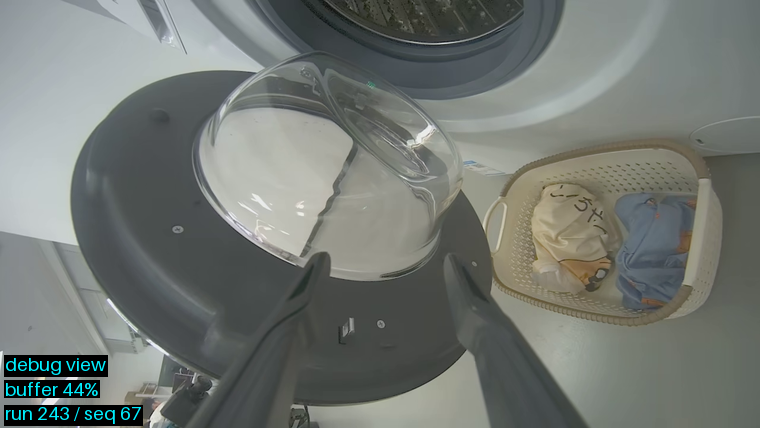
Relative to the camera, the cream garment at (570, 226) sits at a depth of 46.6 centimetres.
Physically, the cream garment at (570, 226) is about 18.3 centimetres in length.
